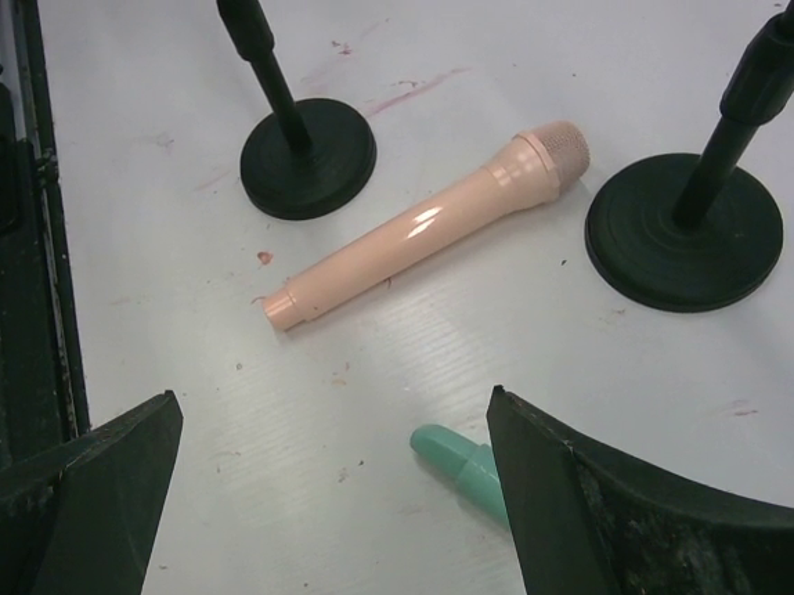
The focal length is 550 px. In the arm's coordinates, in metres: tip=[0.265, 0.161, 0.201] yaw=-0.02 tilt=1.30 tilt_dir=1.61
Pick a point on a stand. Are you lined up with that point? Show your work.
Stand: pixel (310, 155)
Going straight down, the gripper lands at: (409, 499)
Error right in the picture ≈ -0.060 m
Error up in the picture ≈ 0.251 m
Picture right, in the arm's axes = (cos(yaw), sin(yaw)) = (cos(-0.02), sin(-0.02)) = (1.000, -0.020)
Picture up, in the arm's axes = (-sin(yaw), cos(yaw)) = (0.020, 1.000)
Move = error right × picture right + error up × picture up = -0.060 × (1.000, -0.020) + 0.251 × (0.020, 1.000) = (-0.055, 0.252) m
New position = tip + move = (0.265, 0.161) + (-0.055, 0.252) = (0.210, 0.413) m
Distance to move = √((-0.055)² + 0.252²) = 0.258 m
Lined up (within 0.02 m)? 0.258 ≥ 0.02, so no
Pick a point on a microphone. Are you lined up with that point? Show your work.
Microphone: pixel (542, 159)
Going straight down, the gripper lands at: (409, 499)
Error right in the picture ≈ 0.098 m
Error up in the picture ≈ 0.193 m
Picture right, in the arm's axes = (cos(yaw), sin(yaw)) = (cos(-0.02), sin(-0.02)) = (1.000, -0.020)
Picture up, in the arm's axes = (-sin(yaw), cos(yaw)) = (0.020, 1.000)
Move = error right × picture right + error up × picture up = 0.098 × (1.000, -0.020) + 0.193 × (0.020, 1.000) = (0.102, 0.191) m
New position = tip + move = (0.265, 0.161) + (0.102, 0.191) = (0.367, 0.352) m
Distance to move = √(0.102² + 0.191²) = 0.217 m
Lined up (within 0.02 m)? 0.217 ≥ 0.02, so no
